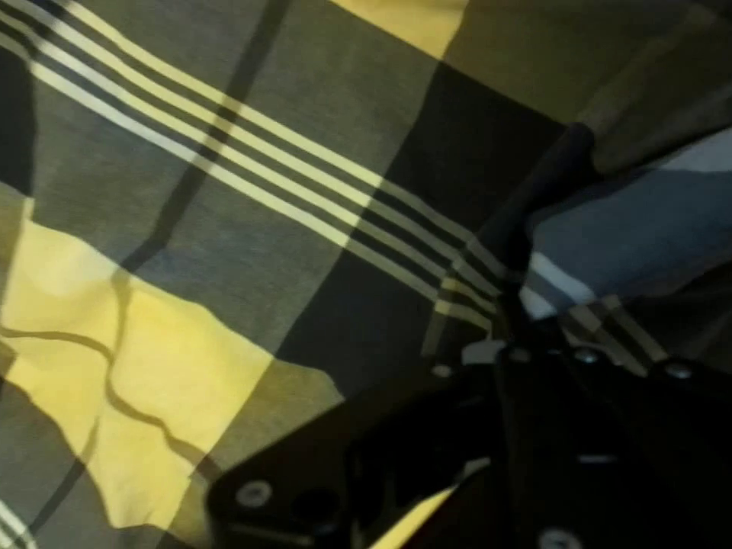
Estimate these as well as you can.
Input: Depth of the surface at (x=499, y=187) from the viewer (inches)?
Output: 10 in
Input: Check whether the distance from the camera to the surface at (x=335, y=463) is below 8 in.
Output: yes
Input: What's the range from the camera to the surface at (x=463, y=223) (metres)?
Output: 0.26 m
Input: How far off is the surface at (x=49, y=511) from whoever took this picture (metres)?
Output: 0.37 m
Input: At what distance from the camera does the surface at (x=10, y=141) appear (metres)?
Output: 0.29 m
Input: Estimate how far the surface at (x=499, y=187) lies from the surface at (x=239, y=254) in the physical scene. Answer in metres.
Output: 0.13 m
